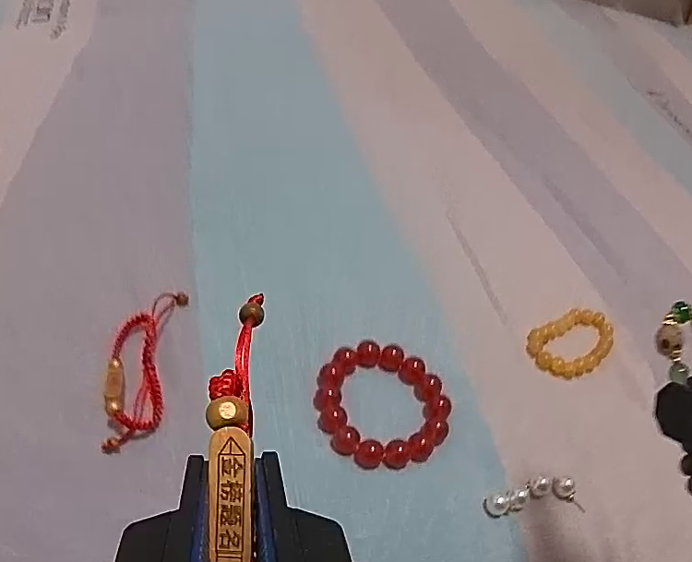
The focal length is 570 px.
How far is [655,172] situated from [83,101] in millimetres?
664

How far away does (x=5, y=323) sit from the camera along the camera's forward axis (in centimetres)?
28.5

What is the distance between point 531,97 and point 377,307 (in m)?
0.500

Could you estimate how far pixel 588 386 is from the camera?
0.335 metres

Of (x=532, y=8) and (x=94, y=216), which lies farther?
(x=532, y=8)

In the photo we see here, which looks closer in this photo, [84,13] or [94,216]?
[94,216]

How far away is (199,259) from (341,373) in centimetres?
12.7

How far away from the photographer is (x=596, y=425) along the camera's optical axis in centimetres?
31.2

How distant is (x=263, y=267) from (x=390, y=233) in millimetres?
105

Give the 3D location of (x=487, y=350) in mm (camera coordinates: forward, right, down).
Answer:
(342, 88, 41)

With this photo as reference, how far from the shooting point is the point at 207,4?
2.510 ft

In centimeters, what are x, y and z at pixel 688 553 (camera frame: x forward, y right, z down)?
(25.6, 20.7, 14.4)

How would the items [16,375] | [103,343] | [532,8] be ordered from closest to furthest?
[16,375]
[103,343]
[532,8]

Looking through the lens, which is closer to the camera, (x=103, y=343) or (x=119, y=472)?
(x=119, y=472)

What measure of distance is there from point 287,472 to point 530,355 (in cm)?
17.5

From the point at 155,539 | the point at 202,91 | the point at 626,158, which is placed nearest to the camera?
the point at 155,539

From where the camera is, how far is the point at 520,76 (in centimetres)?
75.5

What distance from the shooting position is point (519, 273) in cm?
40.9

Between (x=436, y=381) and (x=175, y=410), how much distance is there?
0.455ft

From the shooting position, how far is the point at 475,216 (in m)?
0.458

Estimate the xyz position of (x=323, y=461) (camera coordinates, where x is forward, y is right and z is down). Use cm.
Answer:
(26.3, -0.9, 8.6)

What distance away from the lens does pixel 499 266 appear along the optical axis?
40.9 centimetres

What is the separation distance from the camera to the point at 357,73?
65.0 centimetres
